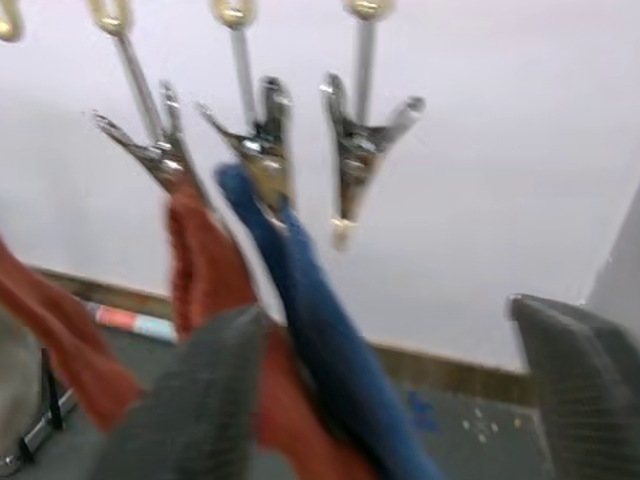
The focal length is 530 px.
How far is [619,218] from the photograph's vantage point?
2.740 ft

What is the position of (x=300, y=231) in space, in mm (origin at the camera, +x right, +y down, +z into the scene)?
(-6, -3, 180)

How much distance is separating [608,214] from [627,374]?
880mm

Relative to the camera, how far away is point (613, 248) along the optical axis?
2.661 ft

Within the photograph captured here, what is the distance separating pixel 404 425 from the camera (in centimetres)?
17.0

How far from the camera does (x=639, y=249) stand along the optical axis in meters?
0.748

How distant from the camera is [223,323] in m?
0.089

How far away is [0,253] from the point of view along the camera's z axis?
0.217 m

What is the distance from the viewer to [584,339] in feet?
0.250

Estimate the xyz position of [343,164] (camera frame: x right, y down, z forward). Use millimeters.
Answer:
(10, -32, 223)

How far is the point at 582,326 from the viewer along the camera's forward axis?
0.260ft

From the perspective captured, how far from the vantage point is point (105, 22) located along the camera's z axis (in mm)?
215

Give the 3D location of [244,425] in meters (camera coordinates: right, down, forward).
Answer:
(-0.011, 0.028, 0.078)

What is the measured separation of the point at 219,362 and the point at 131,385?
18.2 centimetres
